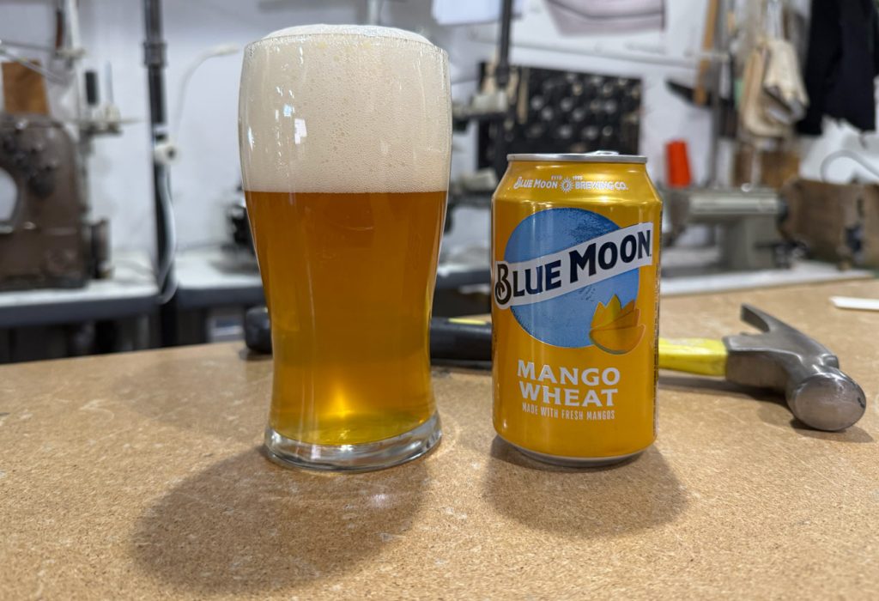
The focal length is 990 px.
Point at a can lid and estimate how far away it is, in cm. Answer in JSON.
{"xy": [580, 157], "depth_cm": 38.6}
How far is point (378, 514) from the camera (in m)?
0.36
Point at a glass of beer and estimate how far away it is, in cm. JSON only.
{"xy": [348, 236], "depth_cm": 38.5}
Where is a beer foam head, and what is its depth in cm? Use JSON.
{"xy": [343, 111], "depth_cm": 37.8}
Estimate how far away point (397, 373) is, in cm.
40.8
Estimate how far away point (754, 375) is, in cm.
48.8
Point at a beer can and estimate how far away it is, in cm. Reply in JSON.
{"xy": [576, 307], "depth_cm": 38.3}
